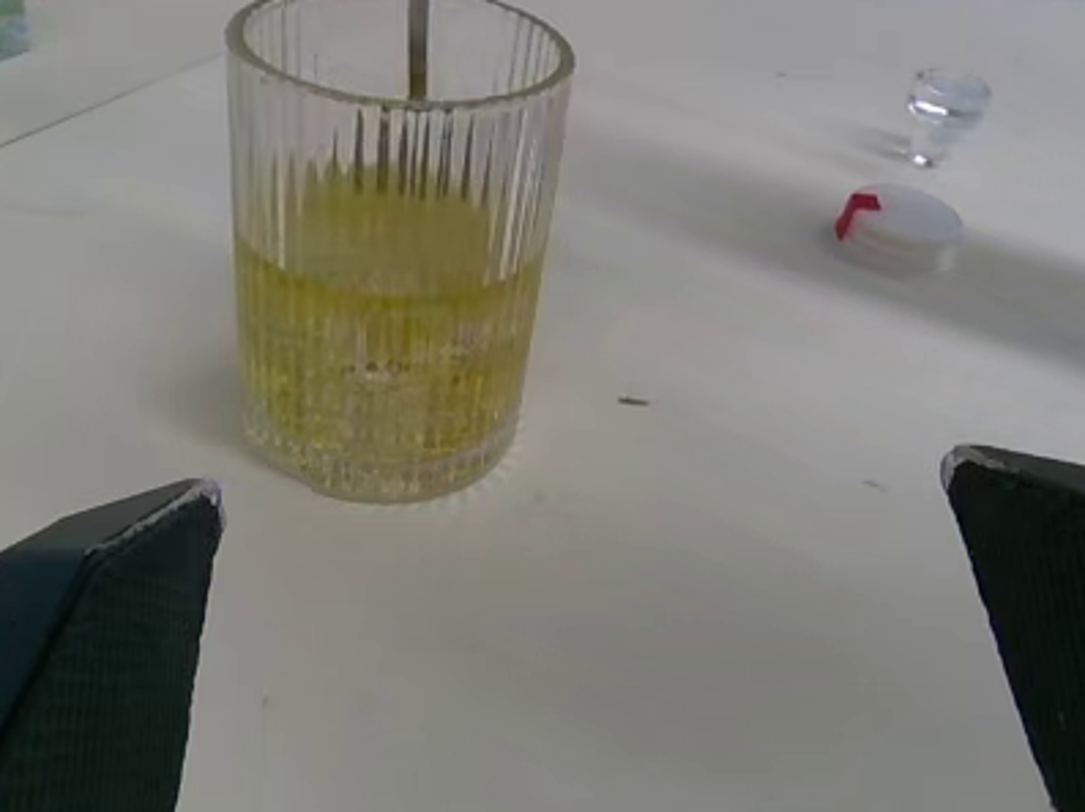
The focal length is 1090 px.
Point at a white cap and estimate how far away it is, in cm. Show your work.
Pixel: (897, 231)
Edge pixels: (842, 211), (959, 250)
Size in the image = √((959 − 842)² + (250 − 211)²) = 123 px
Real size ≈ 4.0 cm
Distance from the camera = focal length × real size ÷ size in the image = 1090 × 4.0 ÷ 123 = 35.4 cm
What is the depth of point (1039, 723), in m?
0.09
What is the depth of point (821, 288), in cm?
33.8
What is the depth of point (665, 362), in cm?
29.7
